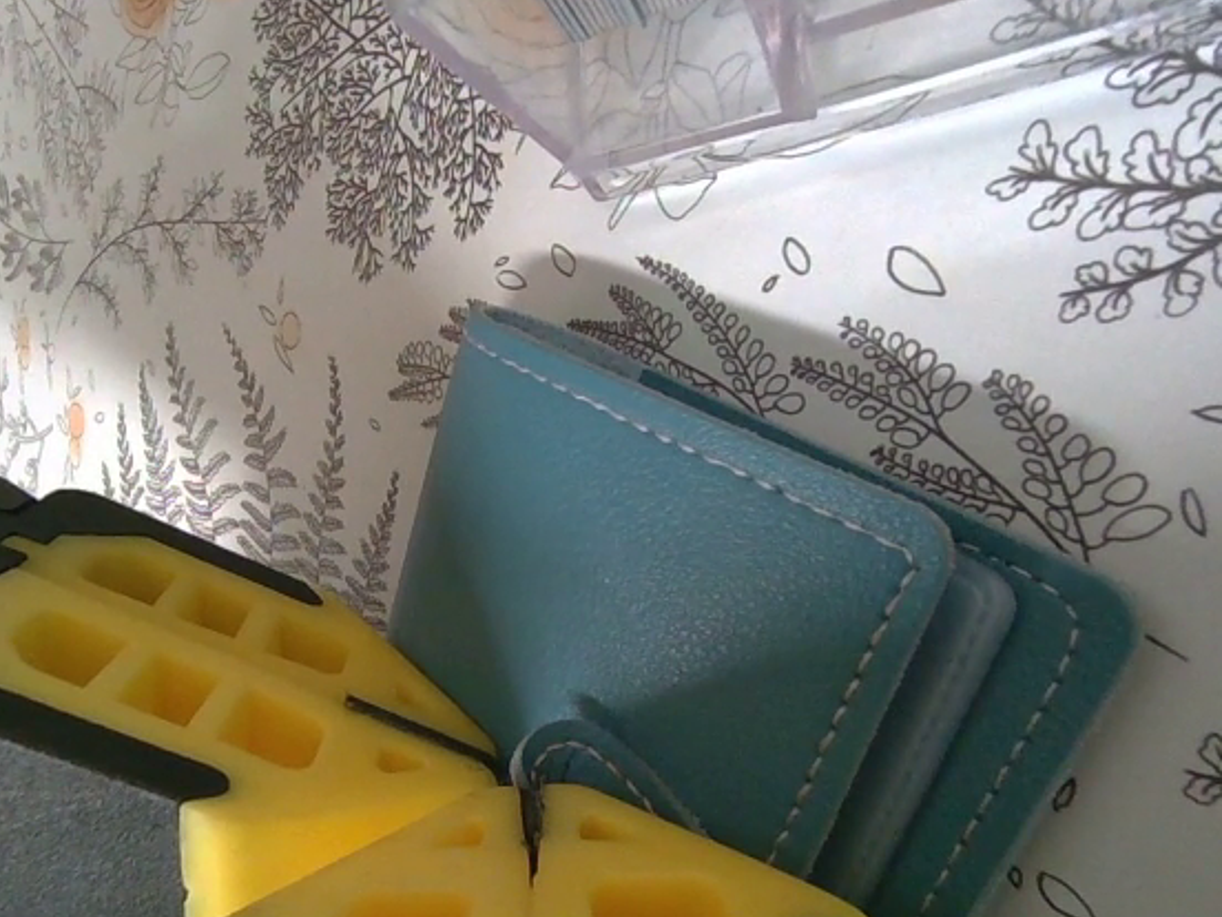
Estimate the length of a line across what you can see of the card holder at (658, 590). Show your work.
Physical size ≈ 7.7 cm
Opposite edges: (430, 471), (1046, 795)
Apparent size = √((1046 - 430)² + (795 - 471)²) = 696 px
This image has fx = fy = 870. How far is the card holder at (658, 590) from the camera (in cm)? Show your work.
Depth = focal length × physical size / apparent size = 870 × 7.7 / 696 = 9.6 cm
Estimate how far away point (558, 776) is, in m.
0.097
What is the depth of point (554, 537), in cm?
10.1
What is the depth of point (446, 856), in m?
0.074
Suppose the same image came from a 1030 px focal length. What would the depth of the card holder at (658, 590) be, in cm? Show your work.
Depth = focal length × physical size / apparent size = 1030 × 7.7 / 696 = 11.4 cm
